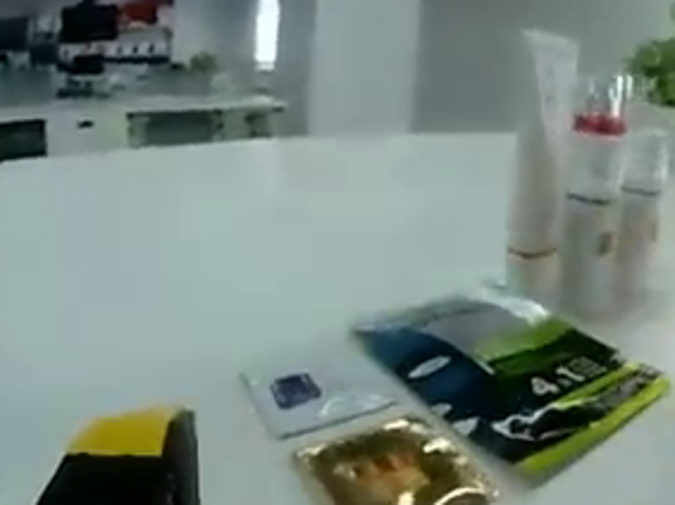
The surface at (254, 206) and the green sachet at (514, 379): distance? Round it. Answer: 0.38 m
From the camera, how far is the small packet at (304, 396)? Round it. Answer: 0.24 m
whether the gold sachet at (392, 482) is farther from the viewer than the surface at (339, 60) Answer: no
From where the camera is, is the green sachet at (514, 379) the more distant one compared to the surface at (537, 72)? Answer: no
Compared with the surface at (254, 206), is the surface at (573, 310) closer to the camera? Answer: yes
